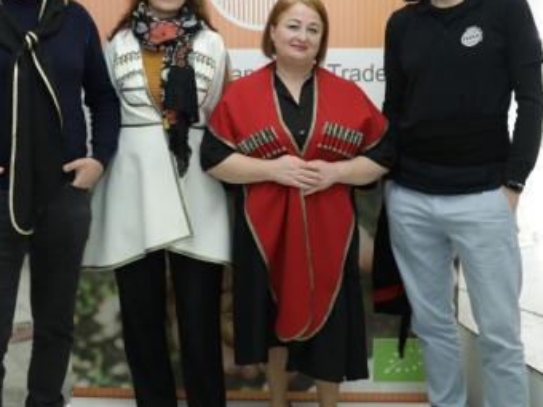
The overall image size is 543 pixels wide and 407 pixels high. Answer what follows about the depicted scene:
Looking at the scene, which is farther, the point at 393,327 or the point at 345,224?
the point at 393,327

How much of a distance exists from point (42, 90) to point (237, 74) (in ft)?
2.43

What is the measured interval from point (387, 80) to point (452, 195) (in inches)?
15.5

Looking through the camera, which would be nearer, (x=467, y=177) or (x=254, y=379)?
(x=467, y=177)

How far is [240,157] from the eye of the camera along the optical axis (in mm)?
2221

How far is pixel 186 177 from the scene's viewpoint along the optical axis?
7.64 ft

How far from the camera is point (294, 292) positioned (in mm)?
2274

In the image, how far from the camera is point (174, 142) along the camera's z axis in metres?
2.26

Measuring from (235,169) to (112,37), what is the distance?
54cm

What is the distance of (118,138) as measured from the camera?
2.28m

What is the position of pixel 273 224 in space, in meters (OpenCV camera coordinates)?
(0.01, 0.06, 2.27)

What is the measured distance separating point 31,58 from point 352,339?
47.5 inches

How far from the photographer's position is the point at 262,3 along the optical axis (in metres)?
2.55

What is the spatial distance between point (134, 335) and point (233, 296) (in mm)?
329

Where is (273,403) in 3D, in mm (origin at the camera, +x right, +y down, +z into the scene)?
(5, 629, 2542)

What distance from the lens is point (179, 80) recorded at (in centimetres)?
221

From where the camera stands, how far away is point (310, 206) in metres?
2.27

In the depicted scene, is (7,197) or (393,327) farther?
(393,327)

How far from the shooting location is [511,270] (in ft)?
7.27

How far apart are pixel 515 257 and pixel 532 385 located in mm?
479

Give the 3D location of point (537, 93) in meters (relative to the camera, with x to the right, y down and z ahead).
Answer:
(0.68, -0.29, 2.10)
